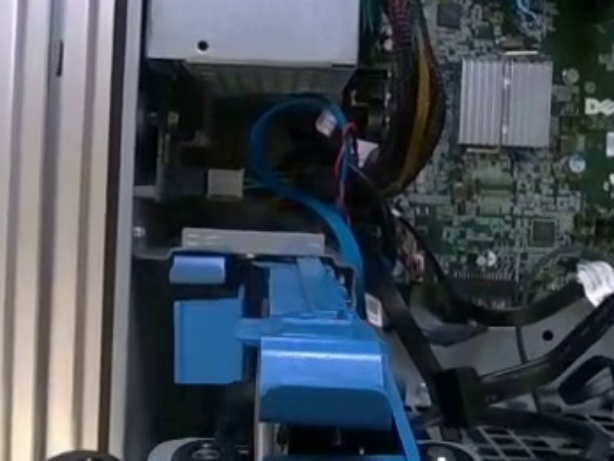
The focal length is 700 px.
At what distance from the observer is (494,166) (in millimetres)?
352

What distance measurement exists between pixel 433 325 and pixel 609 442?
0.298ft

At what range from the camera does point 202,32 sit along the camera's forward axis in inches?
7.95

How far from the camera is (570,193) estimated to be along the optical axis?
1.165 ft

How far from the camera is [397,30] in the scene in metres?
0.271

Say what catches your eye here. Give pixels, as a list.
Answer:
- blue wire (304, 149)

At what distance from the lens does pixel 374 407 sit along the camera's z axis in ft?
0.364

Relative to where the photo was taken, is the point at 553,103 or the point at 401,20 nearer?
the point at 401,20

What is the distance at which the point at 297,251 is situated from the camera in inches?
8.67

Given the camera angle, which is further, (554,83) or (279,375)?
(554,83)

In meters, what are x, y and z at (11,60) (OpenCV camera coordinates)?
(-0.161, -0.092, 0.363)

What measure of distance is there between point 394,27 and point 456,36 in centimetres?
8.5

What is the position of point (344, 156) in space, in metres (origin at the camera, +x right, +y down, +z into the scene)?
(0.014, -0.029, 0.268)

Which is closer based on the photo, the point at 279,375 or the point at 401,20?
the point at 279,375

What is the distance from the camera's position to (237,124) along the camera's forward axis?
0.950ft

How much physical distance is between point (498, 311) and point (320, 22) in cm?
20.2

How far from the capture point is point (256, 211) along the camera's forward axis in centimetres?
27.1

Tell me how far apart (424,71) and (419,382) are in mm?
169
